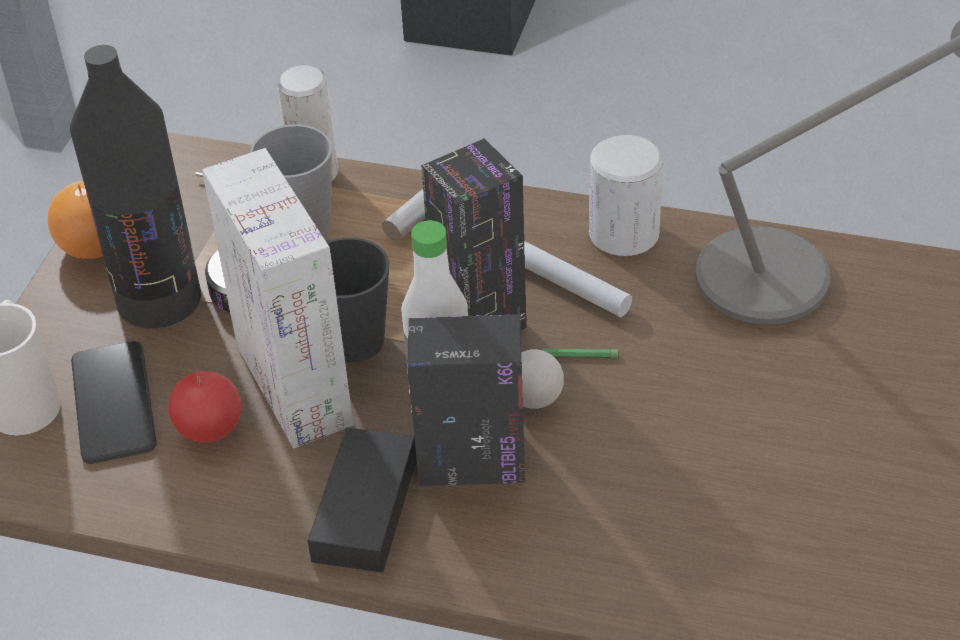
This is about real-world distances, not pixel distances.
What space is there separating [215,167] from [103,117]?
0.116 metres

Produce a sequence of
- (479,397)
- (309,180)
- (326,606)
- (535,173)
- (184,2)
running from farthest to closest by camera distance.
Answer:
(184,2)
(535,173)
(326,606)
(309,180)
(479,397)

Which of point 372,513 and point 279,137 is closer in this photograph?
point 372,513

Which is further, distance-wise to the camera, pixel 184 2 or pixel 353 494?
pixel 184 2

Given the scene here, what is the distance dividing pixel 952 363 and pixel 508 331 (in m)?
0.472

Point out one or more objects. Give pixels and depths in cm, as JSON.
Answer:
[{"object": "cup", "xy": [363, 308], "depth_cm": 163.6}, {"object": "ball", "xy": [540, 378], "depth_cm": 160.8}]

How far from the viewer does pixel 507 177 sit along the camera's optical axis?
5.173 ft

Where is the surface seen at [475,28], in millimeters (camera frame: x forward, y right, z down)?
(3402, -9, -580)

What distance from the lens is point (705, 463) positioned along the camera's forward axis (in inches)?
62.67

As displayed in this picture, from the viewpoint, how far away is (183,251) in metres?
1.703

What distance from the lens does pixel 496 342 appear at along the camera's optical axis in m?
1.484

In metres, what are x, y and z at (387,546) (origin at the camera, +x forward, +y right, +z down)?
(1.521, -0.082, 0.202)

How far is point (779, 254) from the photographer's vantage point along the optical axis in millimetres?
1760

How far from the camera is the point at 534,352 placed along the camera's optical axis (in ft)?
5.329

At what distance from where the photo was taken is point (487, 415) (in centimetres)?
151.5

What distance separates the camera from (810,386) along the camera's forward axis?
1.655 metres

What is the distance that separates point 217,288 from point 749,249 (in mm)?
538

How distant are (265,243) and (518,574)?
0.366 m
